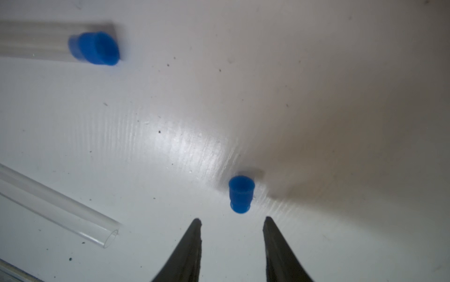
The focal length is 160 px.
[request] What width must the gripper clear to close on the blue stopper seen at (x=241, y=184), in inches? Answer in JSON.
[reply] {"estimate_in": 0.6}
